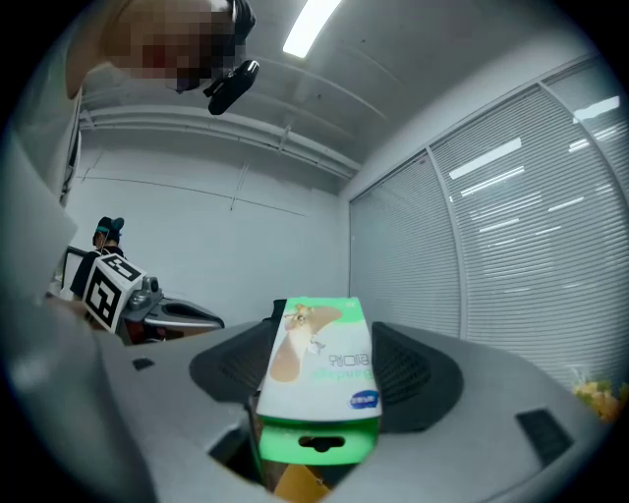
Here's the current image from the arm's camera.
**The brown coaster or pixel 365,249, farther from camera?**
No brown coaster in this image

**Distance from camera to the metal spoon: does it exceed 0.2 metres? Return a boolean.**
Can't see any metal spoon

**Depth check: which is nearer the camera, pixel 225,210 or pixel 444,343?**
pixel 444,343

